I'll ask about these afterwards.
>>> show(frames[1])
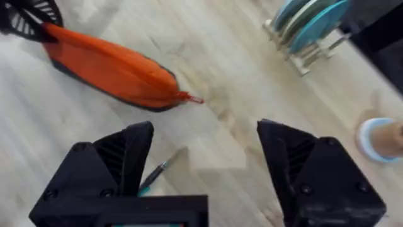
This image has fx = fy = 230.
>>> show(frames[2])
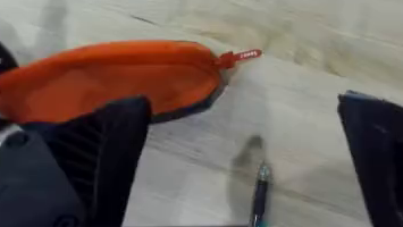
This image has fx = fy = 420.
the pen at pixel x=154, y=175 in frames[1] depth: 0.39 meters
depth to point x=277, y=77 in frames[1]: 0.44 meters
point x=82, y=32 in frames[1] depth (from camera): 0.43 meters
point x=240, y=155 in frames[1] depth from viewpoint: 0.41 meters
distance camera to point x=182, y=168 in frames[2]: 0.45 meters
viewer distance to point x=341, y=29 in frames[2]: 0.44 meters
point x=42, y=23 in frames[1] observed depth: 0.33 meters
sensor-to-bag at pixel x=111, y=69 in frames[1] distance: 0.35 meters
